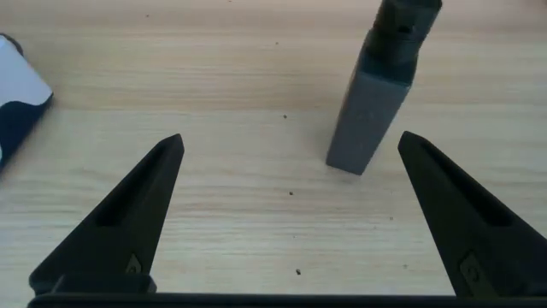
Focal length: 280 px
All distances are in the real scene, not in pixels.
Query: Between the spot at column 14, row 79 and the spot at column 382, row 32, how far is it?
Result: It's about 11.8 inches.
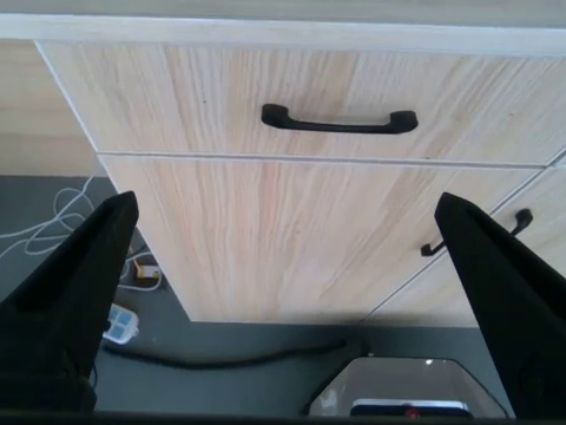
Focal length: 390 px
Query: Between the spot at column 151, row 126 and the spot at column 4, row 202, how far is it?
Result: It's about 40.1 inches.
